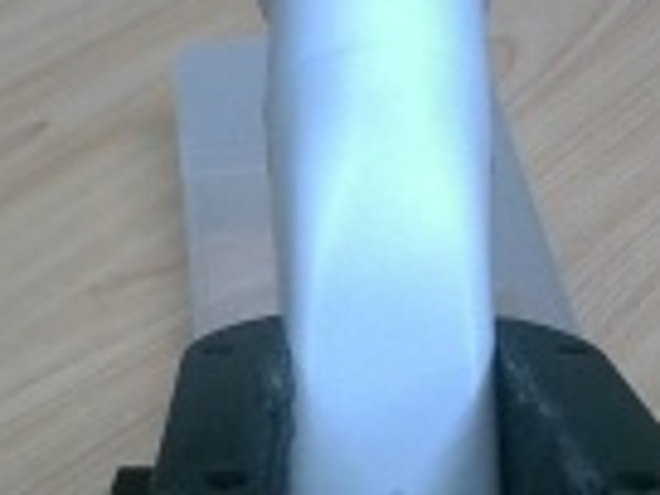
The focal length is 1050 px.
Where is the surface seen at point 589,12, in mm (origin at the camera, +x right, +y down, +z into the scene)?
(74, -66, 316)

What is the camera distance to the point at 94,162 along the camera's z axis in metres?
0.273

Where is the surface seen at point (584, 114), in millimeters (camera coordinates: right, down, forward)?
(67, -34, 287)

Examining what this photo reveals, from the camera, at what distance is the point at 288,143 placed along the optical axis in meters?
0.116

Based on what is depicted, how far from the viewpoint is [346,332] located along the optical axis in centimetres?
10.1

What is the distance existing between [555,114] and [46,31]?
145 millimetres

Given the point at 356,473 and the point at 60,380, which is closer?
the point at 356,473

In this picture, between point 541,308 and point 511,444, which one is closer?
point 511,444

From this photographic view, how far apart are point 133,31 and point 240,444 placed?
0.244 m

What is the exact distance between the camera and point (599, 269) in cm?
25.1

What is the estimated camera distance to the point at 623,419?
0.283 ft

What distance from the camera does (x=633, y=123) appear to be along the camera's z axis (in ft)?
0.934

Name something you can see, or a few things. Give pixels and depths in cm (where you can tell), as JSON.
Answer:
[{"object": "clear plastic case", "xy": [220, 162]}, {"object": "white tube", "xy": [380, 259], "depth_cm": 10.5}]

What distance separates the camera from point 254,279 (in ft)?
0.793

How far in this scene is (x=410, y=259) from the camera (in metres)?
0.105

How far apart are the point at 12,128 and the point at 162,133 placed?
0.041 metres

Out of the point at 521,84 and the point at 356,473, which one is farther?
the point at 521,84
